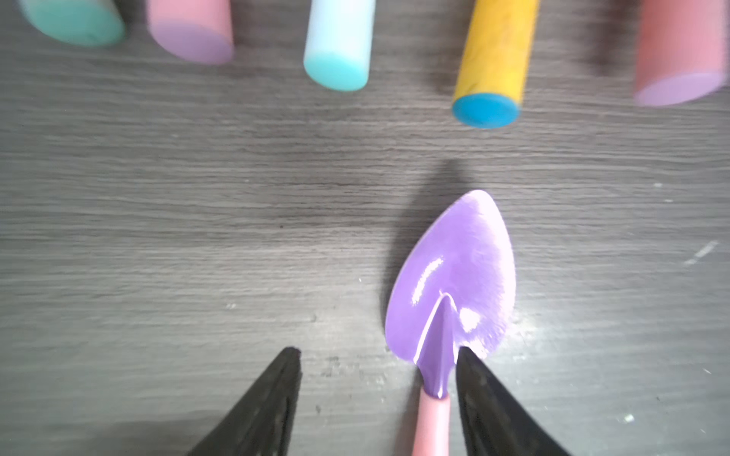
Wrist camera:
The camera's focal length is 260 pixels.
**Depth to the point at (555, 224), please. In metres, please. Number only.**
0.144

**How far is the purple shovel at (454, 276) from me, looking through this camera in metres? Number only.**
0.132

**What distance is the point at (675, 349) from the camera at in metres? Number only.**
0.168

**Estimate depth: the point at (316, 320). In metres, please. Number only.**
0.141

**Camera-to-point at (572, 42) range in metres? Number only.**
0.127

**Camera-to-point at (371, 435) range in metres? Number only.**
0.158

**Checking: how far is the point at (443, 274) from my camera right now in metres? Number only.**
0.132

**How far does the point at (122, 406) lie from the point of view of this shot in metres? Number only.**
0.140

